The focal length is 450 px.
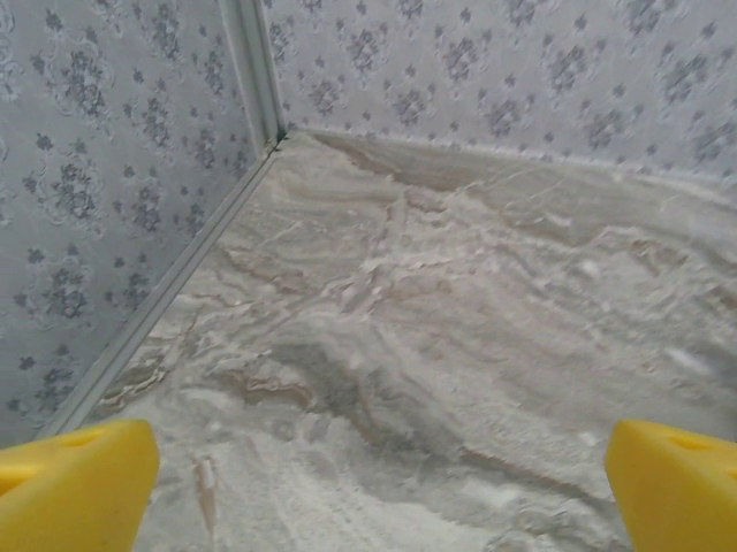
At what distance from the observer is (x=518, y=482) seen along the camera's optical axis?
0.975 feet

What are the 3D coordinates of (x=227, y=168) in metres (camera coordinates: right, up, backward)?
(-0.191, 0.141, -0.586)

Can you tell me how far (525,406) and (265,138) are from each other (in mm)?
498

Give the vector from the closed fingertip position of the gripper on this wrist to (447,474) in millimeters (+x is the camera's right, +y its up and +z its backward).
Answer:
(48, -98, -209)

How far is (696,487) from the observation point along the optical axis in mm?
68

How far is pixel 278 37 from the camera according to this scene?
555 mm

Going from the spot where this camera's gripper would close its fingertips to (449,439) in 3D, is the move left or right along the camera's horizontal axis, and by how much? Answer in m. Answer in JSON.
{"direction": "right", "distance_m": 0.052}

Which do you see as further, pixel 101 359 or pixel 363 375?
pixel 101 359

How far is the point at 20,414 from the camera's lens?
1.179ft

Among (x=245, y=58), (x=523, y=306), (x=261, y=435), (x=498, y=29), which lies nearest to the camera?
(x=261, y=435)

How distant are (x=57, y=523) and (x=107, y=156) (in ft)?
1.33

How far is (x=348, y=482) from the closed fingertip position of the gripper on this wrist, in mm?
232

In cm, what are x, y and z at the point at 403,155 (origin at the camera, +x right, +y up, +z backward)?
(3.6, 14.9, -55.8)

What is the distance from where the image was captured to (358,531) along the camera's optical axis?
0.920 feet

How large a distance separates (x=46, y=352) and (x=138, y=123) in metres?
0.22

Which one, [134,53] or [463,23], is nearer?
[134,53]

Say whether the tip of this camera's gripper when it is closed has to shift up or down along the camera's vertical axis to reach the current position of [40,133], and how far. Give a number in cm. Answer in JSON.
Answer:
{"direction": "up", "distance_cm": 14.2}

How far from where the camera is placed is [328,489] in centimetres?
29.8

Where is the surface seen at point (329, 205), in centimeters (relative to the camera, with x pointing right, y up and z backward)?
(-4.9, 7.9, -49.8)

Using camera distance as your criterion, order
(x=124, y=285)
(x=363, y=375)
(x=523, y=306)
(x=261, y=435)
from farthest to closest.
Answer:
(x=124, y=285) > (x=523, y=306) > (x=363, y=375) > (x=261, y=435)

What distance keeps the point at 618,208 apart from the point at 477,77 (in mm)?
217

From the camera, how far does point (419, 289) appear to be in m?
0.41

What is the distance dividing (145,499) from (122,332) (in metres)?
0.39

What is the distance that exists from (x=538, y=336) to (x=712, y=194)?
0.30 metres

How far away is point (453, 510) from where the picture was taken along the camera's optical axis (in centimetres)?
28.7

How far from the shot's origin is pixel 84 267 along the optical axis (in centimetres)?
39.5
